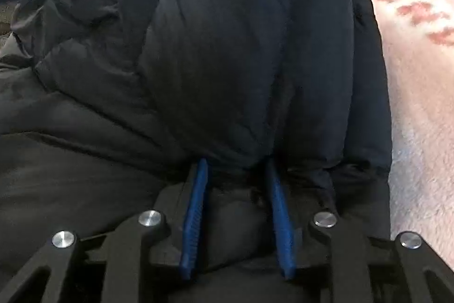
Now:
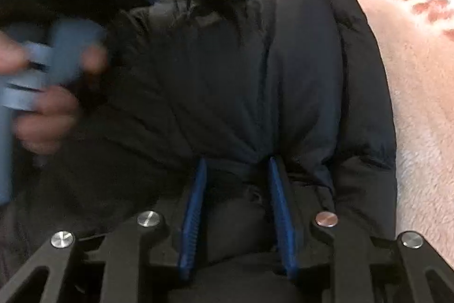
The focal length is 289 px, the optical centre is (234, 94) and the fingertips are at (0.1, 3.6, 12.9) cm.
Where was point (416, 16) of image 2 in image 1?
[400, 18]
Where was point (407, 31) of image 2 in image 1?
[390, 33]
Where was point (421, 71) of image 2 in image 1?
[404, 73]
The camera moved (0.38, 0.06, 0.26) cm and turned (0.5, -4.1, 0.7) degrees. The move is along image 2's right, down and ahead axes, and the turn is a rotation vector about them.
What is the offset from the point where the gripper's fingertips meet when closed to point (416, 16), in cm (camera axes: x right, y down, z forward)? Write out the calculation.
In image 1: (400, 18)
Lens distortion: too large to triangulate
Estimated depth ≈ 15.2 cm
Right of the camera ≈ 11.6 cm
Down from the camera ≈ -5.0 cm
Offset = (right, down, depth) - fingertips = (11.6, -5.0, 15.2) - (0.1, 3.6, 12.9) = (11.5, -8.6, 2.3) cm
Between the fingers? no
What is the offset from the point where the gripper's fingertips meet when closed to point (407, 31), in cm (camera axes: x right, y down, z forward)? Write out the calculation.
In image 1: (390, 33)
Lens distortion: too large to triangulate
Estimated depth ≈ 14.5 cm
Right of the camera ≈ 10.2 cm
Down from the camera ≈ -3.7 cm
Offset = (right, down, depth) - fingertips = (10.2, -3.7, 14.5) - (0.1, 3.6, 12.9) = (10.1, -7.3, 1.6) cm
Between the fingers? no
